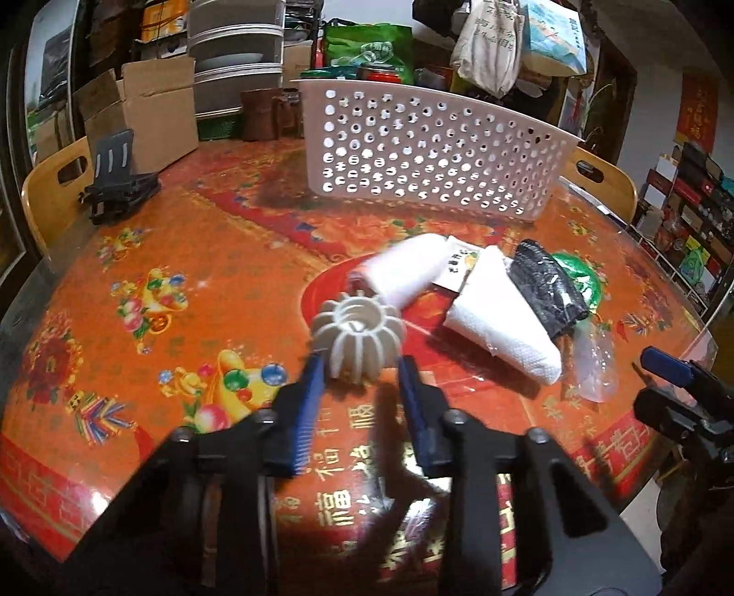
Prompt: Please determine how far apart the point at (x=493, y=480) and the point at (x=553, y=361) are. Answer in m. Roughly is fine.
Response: 0.10 m

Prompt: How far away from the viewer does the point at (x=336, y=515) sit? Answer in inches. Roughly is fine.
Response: 3 in

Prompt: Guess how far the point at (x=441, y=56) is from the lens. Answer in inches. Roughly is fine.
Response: 41 in

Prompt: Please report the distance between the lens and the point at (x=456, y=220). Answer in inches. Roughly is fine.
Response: 11 in

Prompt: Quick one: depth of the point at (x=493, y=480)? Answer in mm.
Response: 51 mm

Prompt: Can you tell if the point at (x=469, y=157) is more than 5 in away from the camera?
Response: yes

